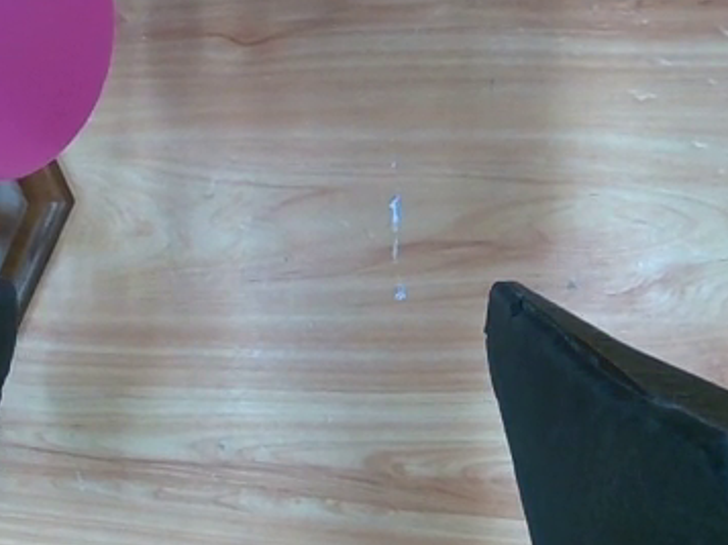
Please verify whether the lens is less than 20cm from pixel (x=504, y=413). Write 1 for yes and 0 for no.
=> 1
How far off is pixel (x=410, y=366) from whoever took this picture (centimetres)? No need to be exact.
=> 33cm
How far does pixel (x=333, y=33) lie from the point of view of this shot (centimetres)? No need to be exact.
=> 31cm
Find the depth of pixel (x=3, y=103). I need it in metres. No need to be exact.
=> 0.18m
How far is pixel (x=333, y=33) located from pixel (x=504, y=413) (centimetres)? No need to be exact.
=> 21cm
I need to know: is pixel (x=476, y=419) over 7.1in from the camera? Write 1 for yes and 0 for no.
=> 1
